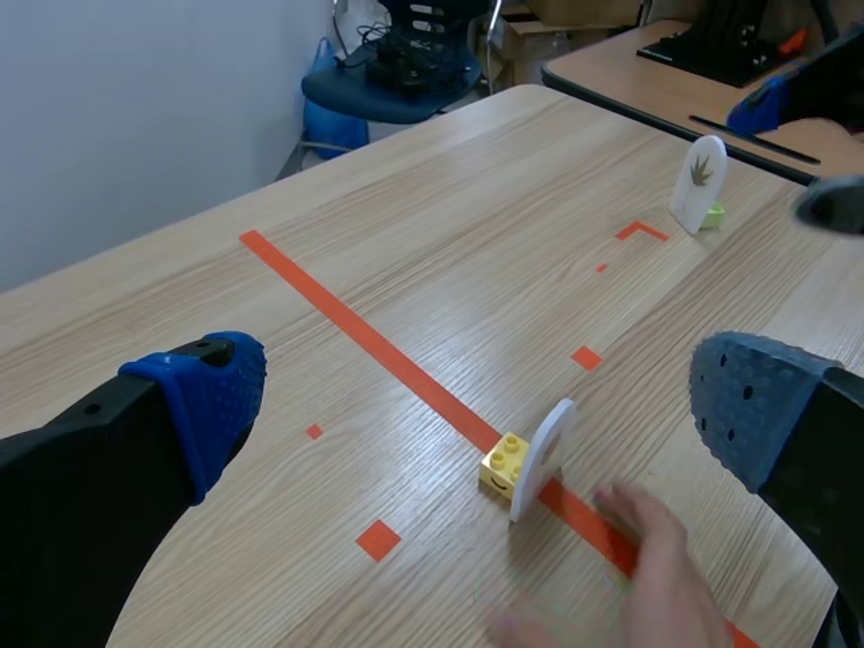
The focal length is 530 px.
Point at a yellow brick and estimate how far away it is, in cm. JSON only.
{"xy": [502, 465], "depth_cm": 33.1}
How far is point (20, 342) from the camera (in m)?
0.41
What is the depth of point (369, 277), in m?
0.48
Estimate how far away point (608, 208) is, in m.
0.57
